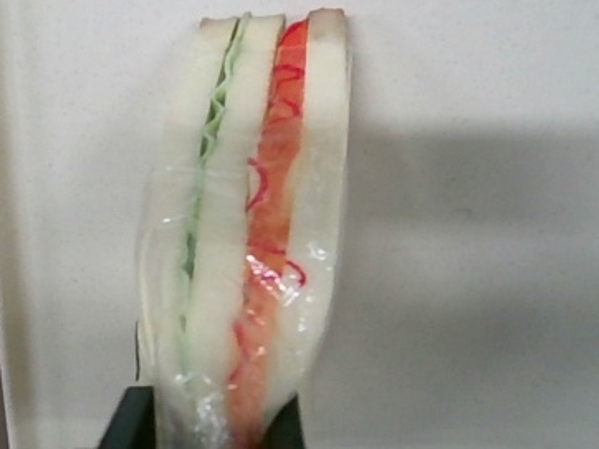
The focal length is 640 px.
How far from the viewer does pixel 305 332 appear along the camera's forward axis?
14.1cm

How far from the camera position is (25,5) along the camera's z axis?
0.665ft

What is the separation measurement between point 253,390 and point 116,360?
0.382ft

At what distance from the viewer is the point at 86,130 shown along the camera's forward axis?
0.213 m

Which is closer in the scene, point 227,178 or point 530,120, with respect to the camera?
point 227,178

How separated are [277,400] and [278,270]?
0.091 ft

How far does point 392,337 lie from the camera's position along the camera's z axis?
0.749ft

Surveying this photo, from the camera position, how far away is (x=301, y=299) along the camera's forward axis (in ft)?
0.467

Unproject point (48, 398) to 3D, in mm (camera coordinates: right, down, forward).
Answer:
(-97, 67, 243)

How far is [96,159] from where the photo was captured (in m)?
0.216

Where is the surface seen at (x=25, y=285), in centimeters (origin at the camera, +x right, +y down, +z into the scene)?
(-10.1, 2.3, 23.0)

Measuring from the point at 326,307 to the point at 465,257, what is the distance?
0.089 meters

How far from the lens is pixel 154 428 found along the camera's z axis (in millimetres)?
148

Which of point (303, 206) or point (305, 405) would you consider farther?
point (305, 405)

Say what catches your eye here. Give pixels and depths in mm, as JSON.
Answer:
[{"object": "sandwich", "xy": [242, 241], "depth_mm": 145}]

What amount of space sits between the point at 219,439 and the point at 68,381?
12.6 centimetres

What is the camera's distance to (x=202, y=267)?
14.4 cm

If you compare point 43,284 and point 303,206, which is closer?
point 303,206
